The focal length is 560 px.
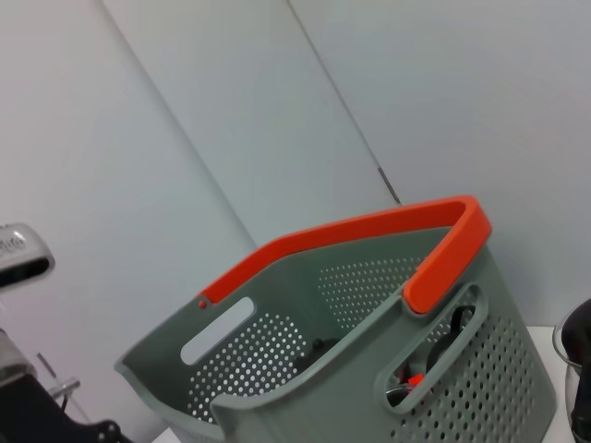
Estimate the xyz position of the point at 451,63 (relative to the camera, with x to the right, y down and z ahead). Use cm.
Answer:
(12.5, -13.4, 46.8)

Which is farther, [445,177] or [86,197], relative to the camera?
[86,197]

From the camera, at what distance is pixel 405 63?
1.643 feet

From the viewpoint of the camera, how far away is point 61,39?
2.677ft

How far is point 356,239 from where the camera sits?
1.930 ft

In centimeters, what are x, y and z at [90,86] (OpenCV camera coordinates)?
(-31.1, -20.4, 83.7)

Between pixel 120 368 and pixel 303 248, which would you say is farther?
pixel 303 248

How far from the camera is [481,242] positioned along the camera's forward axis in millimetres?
409

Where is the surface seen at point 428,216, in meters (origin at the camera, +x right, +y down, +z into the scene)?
(0.113, -0.007, 0.496)

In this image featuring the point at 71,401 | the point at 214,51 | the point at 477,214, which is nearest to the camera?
the point at 477,214

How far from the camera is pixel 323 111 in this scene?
620 millimetres

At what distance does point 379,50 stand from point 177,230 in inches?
19.81

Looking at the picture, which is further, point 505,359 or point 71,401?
point 71,401

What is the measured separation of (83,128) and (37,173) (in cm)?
9.3

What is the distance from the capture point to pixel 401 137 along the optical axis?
557 mm

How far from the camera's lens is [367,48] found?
1.713 ft

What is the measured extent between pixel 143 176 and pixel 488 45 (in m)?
0.591

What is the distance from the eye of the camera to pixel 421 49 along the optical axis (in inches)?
18.92

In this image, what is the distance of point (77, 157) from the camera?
82.8 centimetres

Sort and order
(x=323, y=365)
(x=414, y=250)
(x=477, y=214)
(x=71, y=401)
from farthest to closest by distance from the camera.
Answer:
(x=71, y=401), (x=414, y=250), (x=477, y=214), (x=323, y=365)

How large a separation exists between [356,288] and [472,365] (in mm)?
225

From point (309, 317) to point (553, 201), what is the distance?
0.324 meters

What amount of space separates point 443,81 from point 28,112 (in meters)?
0.597
